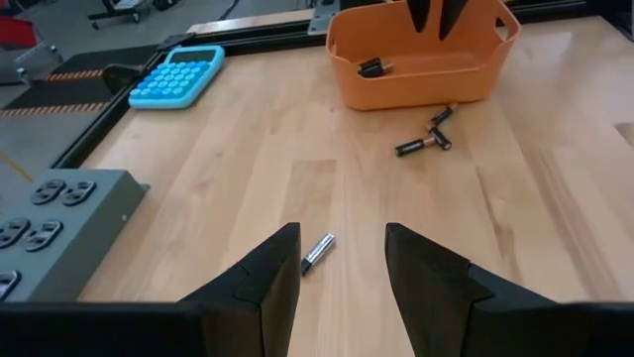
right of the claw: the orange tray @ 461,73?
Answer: yes
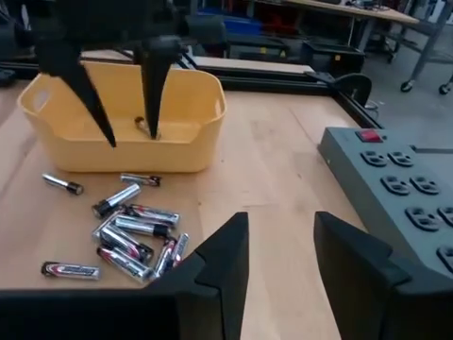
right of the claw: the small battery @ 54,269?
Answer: no
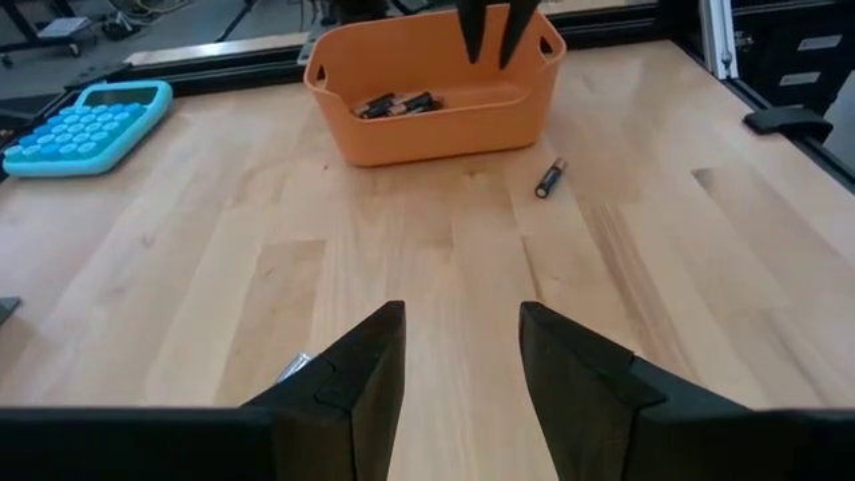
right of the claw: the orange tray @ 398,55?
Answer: no
